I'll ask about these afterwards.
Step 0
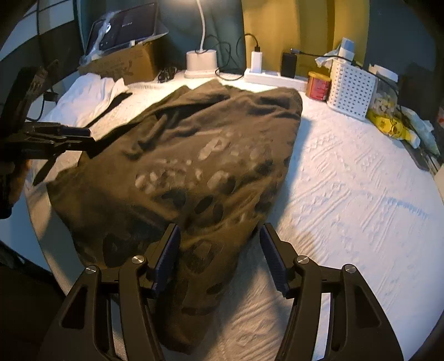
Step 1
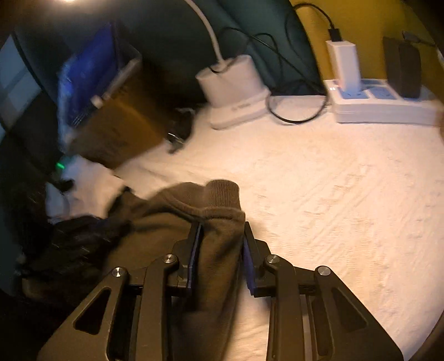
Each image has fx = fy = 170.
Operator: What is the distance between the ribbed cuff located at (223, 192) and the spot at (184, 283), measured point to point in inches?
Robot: ~2.9 inches
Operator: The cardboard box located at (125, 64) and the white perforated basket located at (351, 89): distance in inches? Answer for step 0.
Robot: ~22.9 inches
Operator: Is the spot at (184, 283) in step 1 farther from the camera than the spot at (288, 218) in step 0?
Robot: No
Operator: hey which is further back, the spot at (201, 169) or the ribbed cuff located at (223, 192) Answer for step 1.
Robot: The spot at (201, 169)
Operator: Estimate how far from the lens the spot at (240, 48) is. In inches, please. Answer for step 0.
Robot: ~14.8 inches
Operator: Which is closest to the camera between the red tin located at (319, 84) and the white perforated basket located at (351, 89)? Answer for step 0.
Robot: The white perforated basket
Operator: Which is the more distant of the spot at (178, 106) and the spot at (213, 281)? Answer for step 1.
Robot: The spot at (178, 106)
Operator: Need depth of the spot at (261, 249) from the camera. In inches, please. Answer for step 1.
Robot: ~3.5 inches
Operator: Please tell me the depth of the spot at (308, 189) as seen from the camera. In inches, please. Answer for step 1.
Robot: ~4.9 inches
